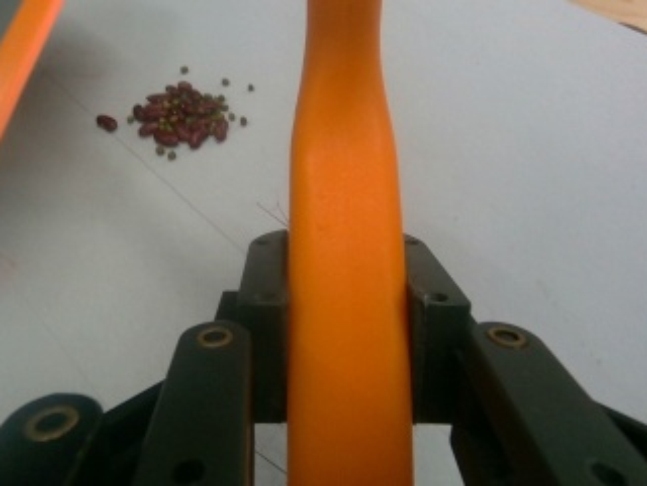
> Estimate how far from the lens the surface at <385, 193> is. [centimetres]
The camera is 9 centimetres from the surface at <385, 193>.
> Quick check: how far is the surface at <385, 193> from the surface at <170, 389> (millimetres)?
56 millimetres
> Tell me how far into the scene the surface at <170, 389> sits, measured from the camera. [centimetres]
Roughly 6 centimetres.
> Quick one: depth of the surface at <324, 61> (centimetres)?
The surface at <324, 61> sits about 10 centimetres away.
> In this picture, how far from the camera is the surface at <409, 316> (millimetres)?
I'd say 84 millimetres.
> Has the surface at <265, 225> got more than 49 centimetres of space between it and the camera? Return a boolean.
False
